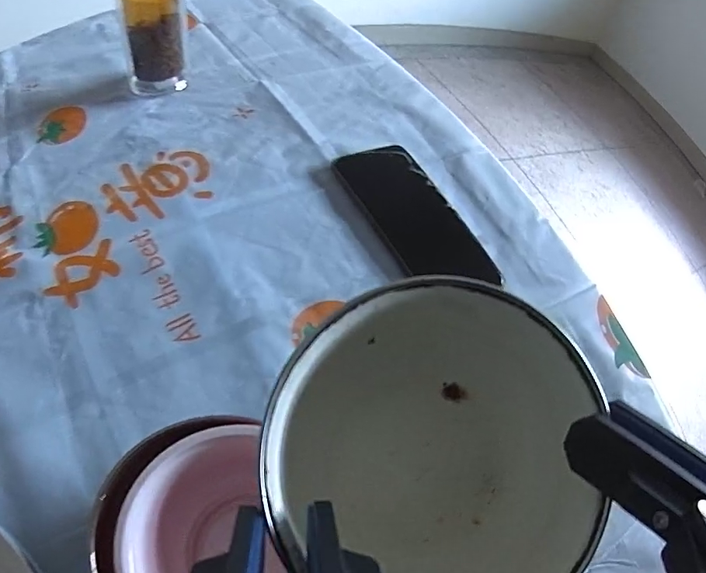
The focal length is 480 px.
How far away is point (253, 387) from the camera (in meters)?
0.283

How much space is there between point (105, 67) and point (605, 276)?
168.8cm

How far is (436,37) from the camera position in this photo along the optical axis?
226.2 cm

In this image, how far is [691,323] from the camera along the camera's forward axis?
1.639 metres

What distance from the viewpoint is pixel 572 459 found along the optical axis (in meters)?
0.121

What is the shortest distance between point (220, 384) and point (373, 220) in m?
0.173

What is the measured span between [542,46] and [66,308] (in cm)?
313.5

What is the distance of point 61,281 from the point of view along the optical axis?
298 mm

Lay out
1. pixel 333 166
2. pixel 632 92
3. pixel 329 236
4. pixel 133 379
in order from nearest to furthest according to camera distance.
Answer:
pixel 133 379, pixel 329 236, pixel 333 166, pixel 632 92

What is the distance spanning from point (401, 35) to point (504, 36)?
0.708 m

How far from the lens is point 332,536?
0.091m

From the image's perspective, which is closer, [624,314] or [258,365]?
[258,365]

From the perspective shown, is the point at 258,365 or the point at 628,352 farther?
the point at 628,352

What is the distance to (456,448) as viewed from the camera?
149mm

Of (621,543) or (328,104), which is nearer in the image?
(621,543)

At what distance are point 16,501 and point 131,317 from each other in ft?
0.474

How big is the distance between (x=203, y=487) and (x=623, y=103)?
3.273 m

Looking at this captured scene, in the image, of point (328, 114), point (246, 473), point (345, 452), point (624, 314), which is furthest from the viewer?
point (624, 314)

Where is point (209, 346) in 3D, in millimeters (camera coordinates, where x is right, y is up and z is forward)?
(-92, -37, 293)

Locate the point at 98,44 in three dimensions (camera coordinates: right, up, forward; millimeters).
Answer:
(-295, 326, 482)

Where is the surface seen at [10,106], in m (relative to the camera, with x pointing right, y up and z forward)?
(-0.360, 0.228, 0.403)

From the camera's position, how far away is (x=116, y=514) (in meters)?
0.179

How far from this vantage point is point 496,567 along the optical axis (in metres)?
0.126
